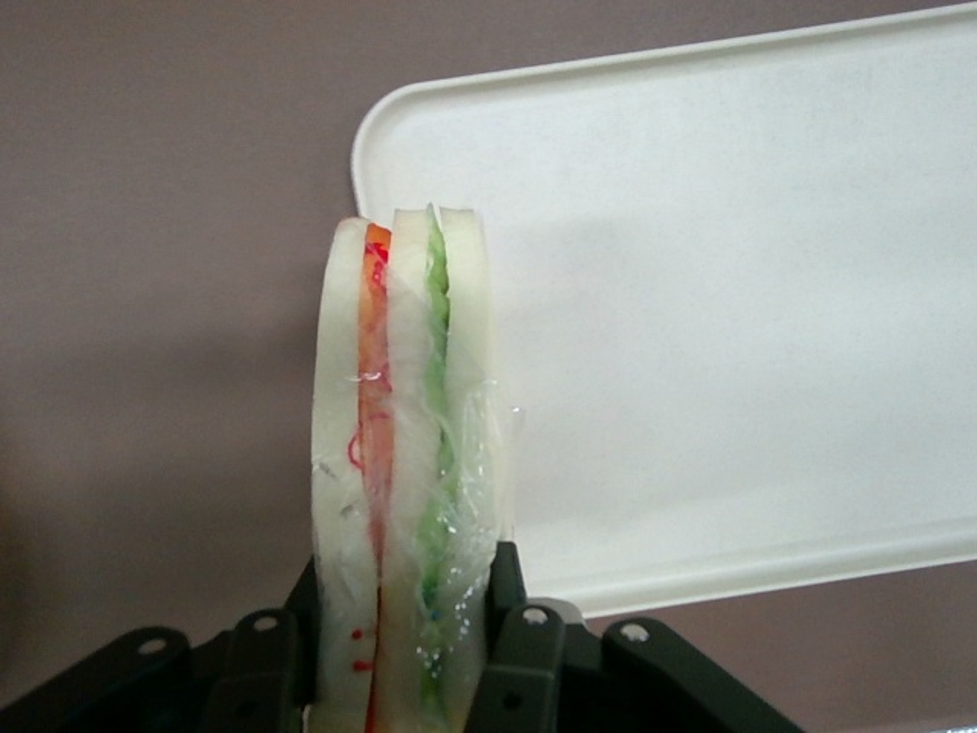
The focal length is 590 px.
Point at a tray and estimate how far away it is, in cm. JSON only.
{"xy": [731, 306], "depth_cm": 28.8}
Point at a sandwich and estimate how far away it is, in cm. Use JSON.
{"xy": [400, 458], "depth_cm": 12.7}
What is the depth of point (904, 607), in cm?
33.1
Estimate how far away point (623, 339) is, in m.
0.289
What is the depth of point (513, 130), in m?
0.266
